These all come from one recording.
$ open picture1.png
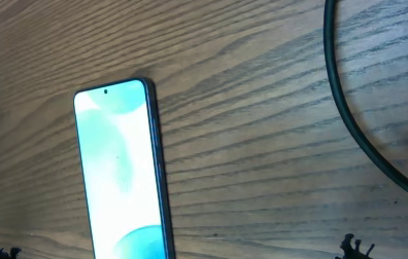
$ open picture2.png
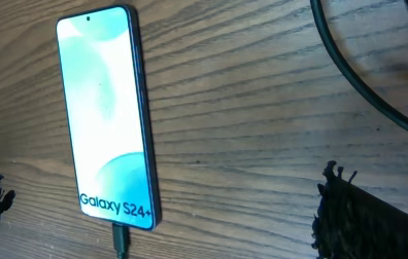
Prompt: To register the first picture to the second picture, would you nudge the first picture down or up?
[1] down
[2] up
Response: 2

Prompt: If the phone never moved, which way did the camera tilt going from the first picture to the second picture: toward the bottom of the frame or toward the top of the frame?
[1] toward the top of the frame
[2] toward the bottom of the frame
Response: 2

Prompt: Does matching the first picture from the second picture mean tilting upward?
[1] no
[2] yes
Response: 2

